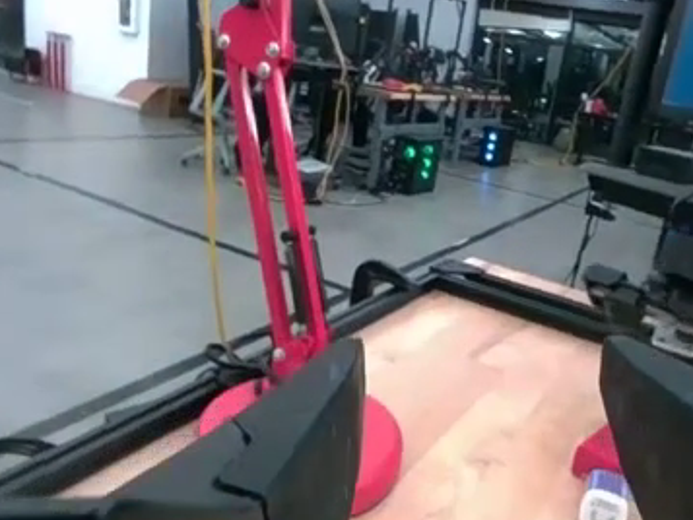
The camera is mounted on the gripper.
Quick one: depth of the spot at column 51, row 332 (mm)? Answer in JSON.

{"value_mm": 2353}

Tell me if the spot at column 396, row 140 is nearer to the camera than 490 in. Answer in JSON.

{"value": true}

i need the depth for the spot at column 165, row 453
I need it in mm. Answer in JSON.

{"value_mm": 448}

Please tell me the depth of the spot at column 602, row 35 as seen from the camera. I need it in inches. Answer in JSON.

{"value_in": 229.9}

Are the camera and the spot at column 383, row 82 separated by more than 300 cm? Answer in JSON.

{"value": true}

